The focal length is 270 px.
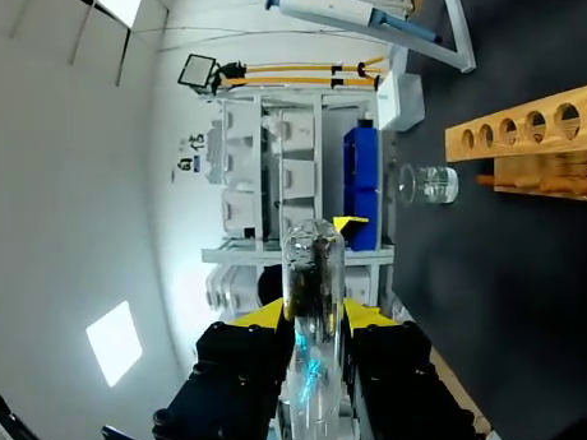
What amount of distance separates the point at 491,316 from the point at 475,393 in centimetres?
12.9

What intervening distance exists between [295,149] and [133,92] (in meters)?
1.714

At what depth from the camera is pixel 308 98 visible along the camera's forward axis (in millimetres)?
2084

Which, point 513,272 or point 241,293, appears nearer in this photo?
point 513,272

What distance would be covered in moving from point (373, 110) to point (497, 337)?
178.9 cm

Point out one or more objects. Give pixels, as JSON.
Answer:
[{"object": "small beaker", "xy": [428, 185]}, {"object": "test tube", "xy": [318, 256]}]

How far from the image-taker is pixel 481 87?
259 mm

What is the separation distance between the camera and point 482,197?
0.962 feet

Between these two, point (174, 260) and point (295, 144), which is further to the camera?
point (174, 260)

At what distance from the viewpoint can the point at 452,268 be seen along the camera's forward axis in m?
0.382

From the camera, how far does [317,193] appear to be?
178.5 cm

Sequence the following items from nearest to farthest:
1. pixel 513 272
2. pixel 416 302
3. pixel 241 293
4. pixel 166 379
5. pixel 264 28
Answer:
pixel 513 272
pixel 416 302
pixel 241 293
pixel 264 28
pixel 166 379

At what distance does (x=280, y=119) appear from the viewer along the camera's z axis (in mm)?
1654

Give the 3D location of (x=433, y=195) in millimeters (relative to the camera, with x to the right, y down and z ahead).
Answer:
(211, -35, 368)

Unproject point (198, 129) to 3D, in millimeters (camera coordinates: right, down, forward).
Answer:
(-916, -842, 2344)

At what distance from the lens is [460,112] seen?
12.98 inches

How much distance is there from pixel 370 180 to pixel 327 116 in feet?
2.763

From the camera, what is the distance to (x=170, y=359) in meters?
2.679
